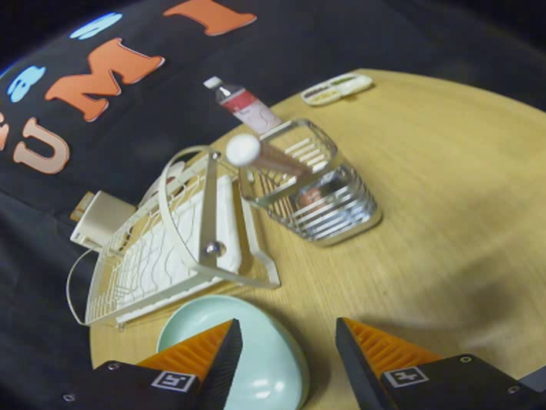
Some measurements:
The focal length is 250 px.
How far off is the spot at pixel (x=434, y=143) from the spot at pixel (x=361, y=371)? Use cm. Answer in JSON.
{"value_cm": 25.4}
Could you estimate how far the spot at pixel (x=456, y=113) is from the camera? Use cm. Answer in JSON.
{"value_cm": 22.0}
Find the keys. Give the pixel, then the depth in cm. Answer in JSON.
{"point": null, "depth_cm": null}
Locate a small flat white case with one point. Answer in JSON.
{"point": [336, 88]}
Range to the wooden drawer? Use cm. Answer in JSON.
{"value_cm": null}
